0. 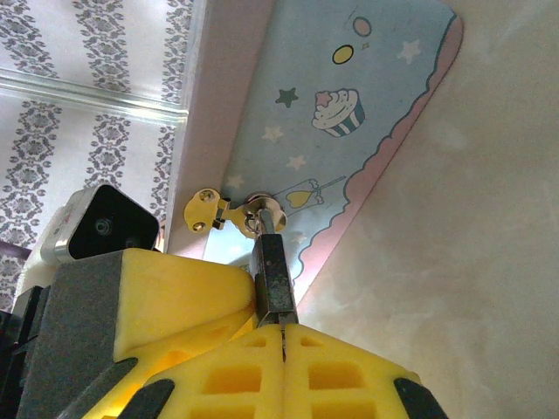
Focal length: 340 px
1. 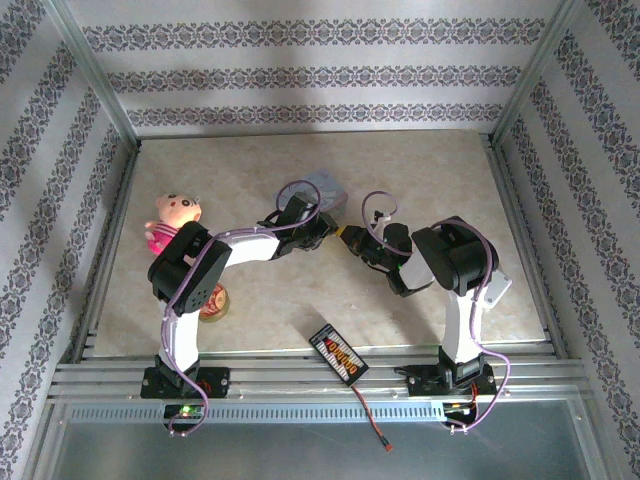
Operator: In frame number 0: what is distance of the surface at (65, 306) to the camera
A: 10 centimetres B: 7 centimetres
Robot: A
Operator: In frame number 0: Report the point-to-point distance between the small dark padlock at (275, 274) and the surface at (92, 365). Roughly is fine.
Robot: 5 centimetres
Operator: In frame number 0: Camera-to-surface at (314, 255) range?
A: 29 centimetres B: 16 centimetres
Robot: B
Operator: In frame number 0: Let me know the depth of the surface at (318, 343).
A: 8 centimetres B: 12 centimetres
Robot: A
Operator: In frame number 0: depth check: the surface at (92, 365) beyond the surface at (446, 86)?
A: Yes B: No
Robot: B
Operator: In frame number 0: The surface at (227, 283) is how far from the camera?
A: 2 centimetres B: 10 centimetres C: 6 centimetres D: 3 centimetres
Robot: B
